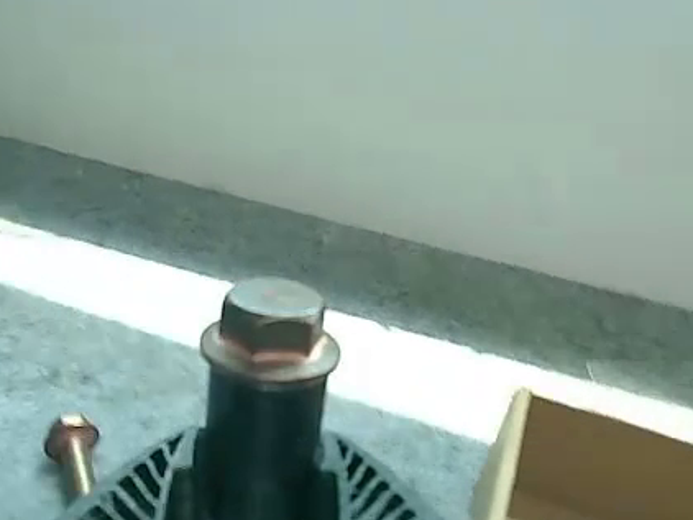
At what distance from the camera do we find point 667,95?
0.41 metres

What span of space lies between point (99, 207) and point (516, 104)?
25.8cm

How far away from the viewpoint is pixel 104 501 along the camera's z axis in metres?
0.10

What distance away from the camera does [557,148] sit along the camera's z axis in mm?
441

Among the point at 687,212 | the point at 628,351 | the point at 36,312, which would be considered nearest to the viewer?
the point at 36,312

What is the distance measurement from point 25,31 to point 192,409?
323 millimetres

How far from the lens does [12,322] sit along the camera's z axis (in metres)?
0.34

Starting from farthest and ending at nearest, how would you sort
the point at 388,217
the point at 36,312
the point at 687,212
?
the point at 388,217, the point at 687,212, the point at 36,312

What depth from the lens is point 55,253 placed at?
0.40 meters

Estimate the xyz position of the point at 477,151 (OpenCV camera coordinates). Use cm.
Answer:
(7.7, -6.4, 45.4)

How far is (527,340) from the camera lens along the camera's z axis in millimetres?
402

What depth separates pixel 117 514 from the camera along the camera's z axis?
3.84 inches

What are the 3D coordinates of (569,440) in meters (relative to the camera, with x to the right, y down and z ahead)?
(0.083, 0.067, 0.279)

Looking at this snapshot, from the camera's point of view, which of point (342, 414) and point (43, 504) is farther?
point (342, 414)

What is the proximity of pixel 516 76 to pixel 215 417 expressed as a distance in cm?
36.1

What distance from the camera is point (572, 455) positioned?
11.06 inches

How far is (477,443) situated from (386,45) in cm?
23.8

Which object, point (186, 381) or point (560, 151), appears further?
point (560, 151)

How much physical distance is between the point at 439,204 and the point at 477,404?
16.3cm

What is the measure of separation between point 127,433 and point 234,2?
27.8cm

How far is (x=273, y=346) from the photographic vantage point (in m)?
0.10

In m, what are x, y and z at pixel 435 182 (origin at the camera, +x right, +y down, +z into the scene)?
(0.055, -0.048, 0.468)
